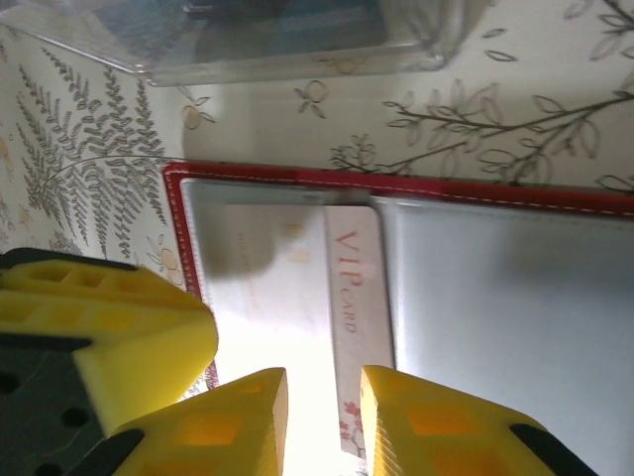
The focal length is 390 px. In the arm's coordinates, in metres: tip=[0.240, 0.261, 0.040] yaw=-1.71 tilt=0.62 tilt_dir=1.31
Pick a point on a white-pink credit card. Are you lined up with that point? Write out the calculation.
White-pink credit card: pixel (298, 288)
Spot straight below the gripper: (378, 329)
Error right in the picture: about -0.028 m
Error up in the picture: about 0.005 m
Picture right, in the arm's axes = (cos(yaw), sin(yaw)) = (cos(-1.71), sin(-1.71)) = (-0.139, -0.990)
Picture up, in the arm's axes = (-sin(yaw), cos(yaw)) = (0.990, -0.139)
Move = error right * picture right + error up * picture up = -0.028 * (-0.139, -0.990) + 0.005 * (0.990, -0.139) = (0.009, 0.027) m
New position = tip + move = (0.240, 0.261) + (0.009, 0.027) = (0.249, 0.288) m
Length of the move = sqrt(0.009^2 + 0.027^2) = 0.028 m
Lined up (within 0.02 m)? 0.028 >= 0.02, so no
